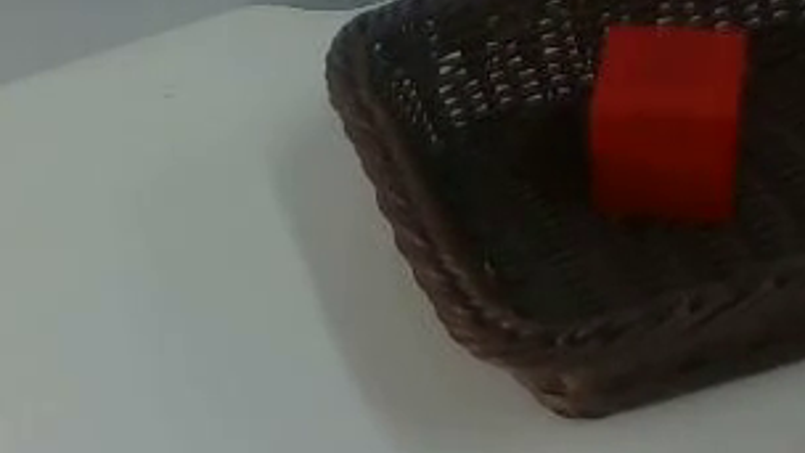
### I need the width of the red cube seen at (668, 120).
Roughly 48 mm.

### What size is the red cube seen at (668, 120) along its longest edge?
Roughly 68 mm at its longest.

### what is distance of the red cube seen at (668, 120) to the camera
The camera is 554 mm from the red cube seen at (668, 120).

